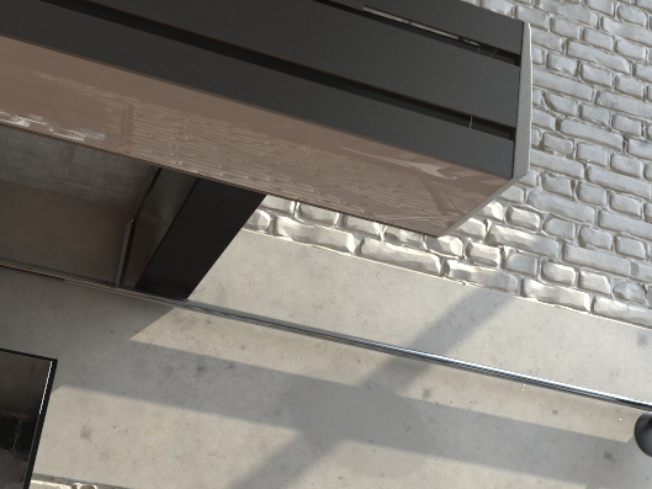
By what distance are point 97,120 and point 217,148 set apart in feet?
0.25

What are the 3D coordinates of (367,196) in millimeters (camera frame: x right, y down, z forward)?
(29, -33, 741)

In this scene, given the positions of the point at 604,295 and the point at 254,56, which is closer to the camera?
the point at 254,56

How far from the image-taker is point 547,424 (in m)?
3.28

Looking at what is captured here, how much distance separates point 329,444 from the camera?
120 inches

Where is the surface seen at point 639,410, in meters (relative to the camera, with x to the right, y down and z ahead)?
(0.99, 0.53, 3.40)

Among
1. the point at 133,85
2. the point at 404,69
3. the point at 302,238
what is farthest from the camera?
the point at 302,238

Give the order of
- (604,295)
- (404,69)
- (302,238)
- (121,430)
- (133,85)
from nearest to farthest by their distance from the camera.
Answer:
(133,85)
(404,69)
(121,430)
(302,238)
(604,295)

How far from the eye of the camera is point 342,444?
3.05 metres

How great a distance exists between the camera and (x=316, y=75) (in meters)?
0.67

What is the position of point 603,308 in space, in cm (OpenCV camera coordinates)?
(90, 21, 348)

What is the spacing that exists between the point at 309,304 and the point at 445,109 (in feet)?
8.13

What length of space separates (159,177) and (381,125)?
2.22 meters

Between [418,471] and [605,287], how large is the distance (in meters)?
0.92

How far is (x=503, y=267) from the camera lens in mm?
3417

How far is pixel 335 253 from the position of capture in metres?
3.23

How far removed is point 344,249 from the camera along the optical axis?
3.25 meters

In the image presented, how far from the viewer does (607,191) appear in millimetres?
3638

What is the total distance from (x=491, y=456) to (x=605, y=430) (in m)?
0.41

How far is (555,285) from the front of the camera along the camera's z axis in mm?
3457

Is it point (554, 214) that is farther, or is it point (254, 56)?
point (554, 214)

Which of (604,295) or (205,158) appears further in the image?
(604,295)

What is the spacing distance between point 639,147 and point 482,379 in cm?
108
